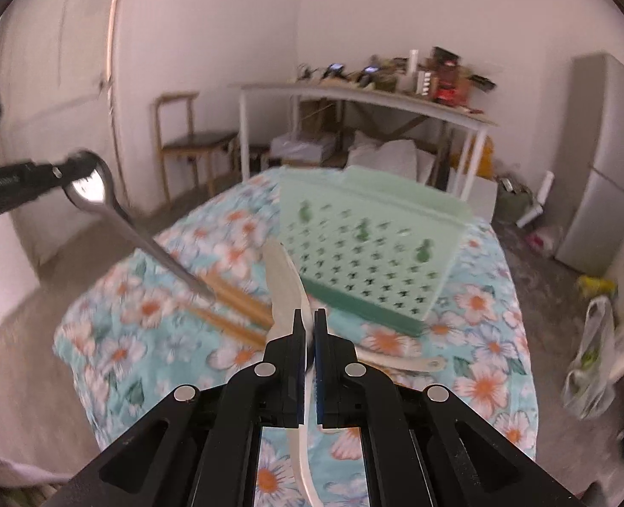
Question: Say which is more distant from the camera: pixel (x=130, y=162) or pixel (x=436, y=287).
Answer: pixel (x=130, y=162)

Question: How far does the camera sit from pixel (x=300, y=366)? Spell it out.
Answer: eight centimetres

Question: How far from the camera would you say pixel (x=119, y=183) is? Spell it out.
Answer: one hundred thirty-three centimetres

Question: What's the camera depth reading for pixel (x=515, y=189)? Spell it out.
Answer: one hundred forty-five centimetres

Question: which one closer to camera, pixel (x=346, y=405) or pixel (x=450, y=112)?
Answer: pixel (x=346, y=405)

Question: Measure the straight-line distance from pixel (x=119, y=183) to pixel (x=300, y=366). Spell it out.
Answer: one hundred eighty-four centimetres

